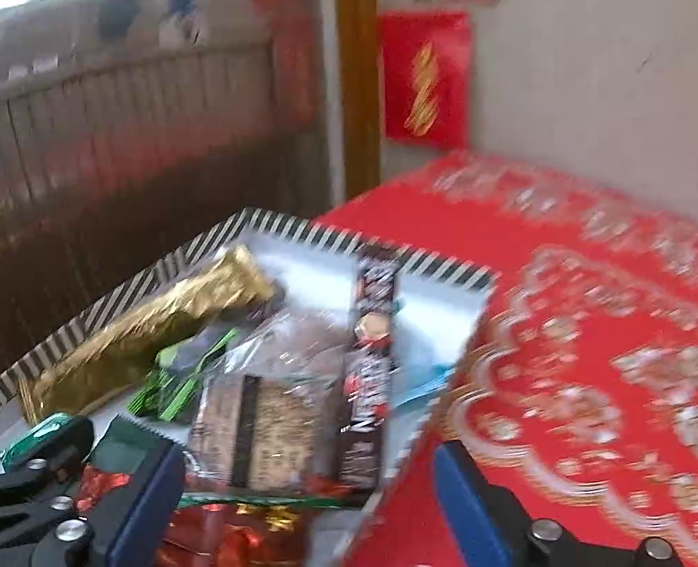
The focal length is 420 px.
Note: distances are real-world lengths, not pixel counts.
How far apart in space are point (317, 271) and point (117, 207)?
0.29 metres

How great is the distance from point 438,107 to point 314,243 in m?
0.49

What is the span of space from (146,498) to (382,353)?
0.15 metres

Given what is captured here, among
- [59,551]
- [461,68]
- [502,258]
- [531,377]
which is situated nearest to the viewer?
[59,551]

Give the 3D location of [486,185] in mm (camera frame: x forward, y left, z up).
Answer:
(549, -190, 137)

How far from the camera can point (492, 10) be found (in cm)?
56.8

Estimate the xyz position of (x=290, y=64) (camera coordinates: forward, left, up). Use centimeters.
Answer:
(62.0, 8.6, 36.1)

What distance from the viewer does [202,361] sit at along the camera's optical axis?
20.4 centimetres

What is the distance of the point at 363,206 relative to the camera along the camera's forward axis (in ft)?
1.57

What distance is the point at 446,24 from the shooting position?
0.62m

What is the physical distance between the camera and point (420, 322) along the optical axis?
0.29 metres

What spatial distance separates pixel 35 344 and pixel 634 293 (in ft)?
2.13

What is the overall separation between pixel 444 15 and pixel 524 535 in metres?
0.76

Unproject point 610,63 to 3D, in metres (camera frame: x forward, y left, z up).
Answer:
(0.501, -0.414, 0.355)

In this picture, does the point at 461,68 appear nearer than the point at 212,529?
No

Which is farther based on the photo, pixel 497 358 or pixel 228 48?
pixel 228 48

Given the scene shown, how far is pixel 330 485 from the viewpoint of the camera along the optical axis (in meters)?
0.17

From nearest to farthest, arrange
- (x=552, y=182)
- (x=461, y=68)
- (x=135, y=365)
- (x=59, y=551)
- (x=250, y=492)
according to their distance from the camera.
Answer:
(x=59, y=551), (x=250, y=492), (x=135, y=365), (x=552, y=182), (x=461, y=68)

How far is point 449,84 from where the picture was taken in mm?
666

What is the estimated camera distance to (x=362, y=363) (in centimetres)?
20.6

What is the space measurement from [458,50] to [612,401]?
0.62m

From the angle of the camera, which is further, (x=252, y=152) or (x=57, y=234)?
(x=252, y=152)

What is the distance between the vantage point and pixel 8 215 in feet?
1.11
